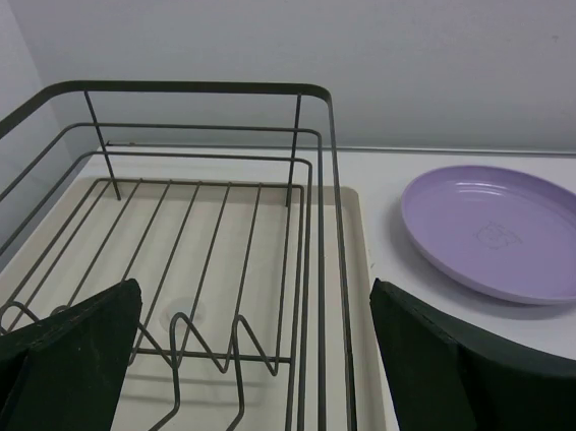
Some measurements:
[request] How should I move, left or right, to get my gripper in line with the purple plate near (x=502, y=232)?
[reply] right
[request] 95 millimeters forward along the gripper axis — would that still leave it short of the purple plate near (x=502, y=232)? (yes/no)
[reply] yes
